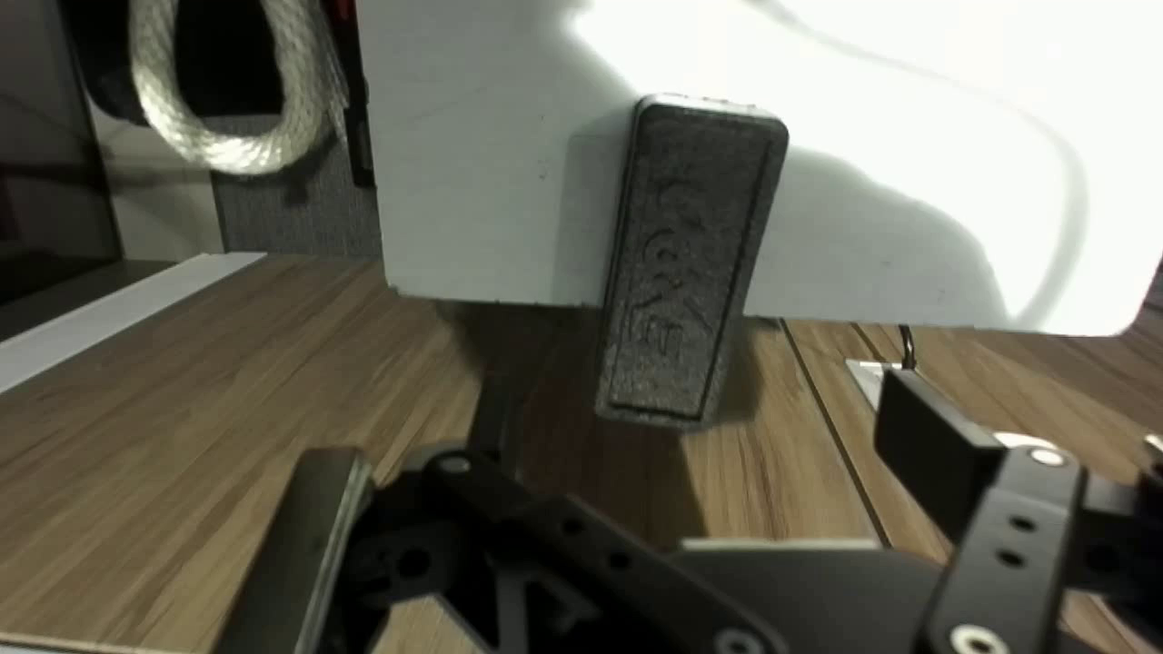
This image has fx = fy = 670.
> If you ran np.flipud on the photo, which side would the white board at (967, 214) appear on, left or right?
right
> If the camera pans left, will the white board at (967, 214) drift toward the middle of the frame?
no
